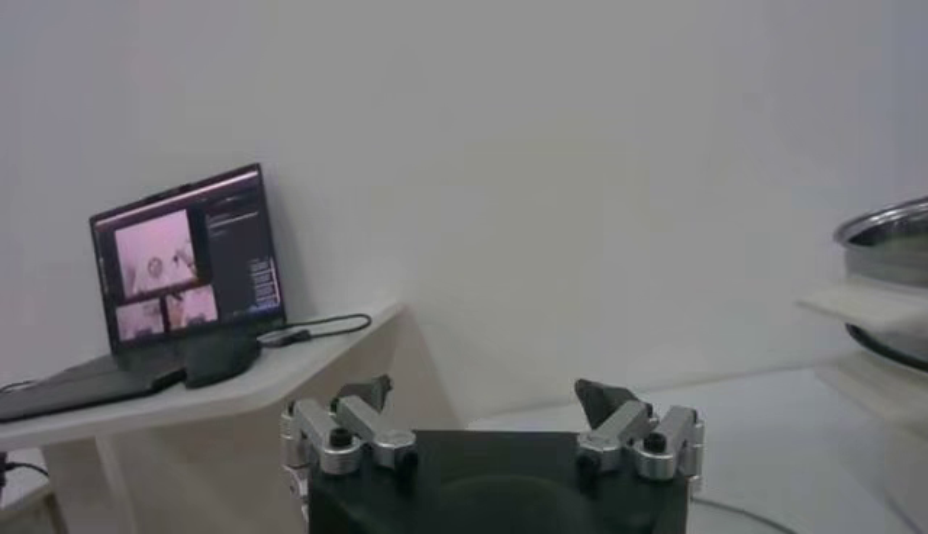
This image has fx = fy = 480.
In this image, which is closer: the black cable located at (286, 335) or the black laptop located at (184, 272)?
black cable
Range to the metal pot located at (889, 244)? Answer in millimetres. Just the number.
381
